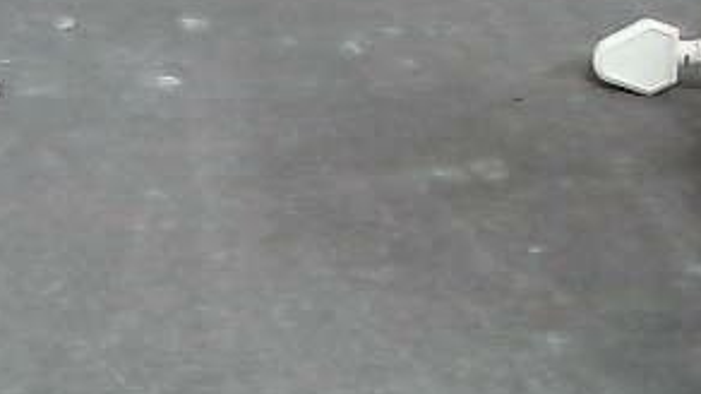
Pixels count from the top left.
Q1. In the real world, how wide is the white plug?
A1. I'd say 4.2 centimeters.

